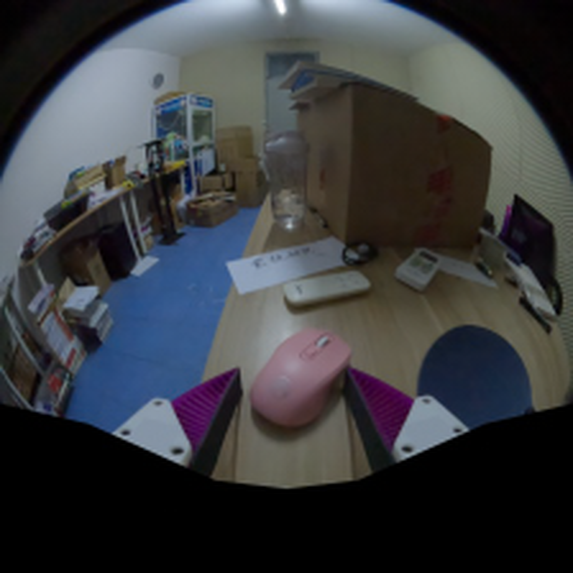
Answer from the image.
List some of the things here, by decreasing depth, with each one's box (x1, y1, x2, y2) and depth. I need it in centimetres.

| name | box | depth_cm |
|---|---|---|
| large brown cardboard box | [228, 156, 266, 207] | 274.9 |
| large brown cardboard box | [215, 125, 253, 171] | 247.9 |
| large brown cardboard box | [187, 200, 238, 228] | 229.4 |
| large brown cardboard box | [105, 156, 125, 189] | 147.2 |
| clear plastic bottle | [263, 130, 307, 230] | 38.3 |
| white paper sheet | [432, 253, 496, 286] | 35.6 |
| white paper sheet | [228, 238, 345, 294] | 35.1 |
| large brown cardboard box | [297, 84, 491, 248] | 31.7 |
| white remote control | [284, 271, 371, 307] | 29.7 |
| pink computer mouse | [251, 327, 350, 427] | 14.7 |

